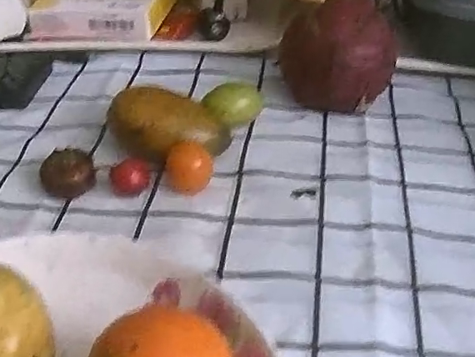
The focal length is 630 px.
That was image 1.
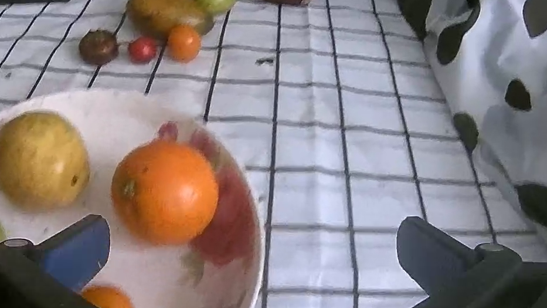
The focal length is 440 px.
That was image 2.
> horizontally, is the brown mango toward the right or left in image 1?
left
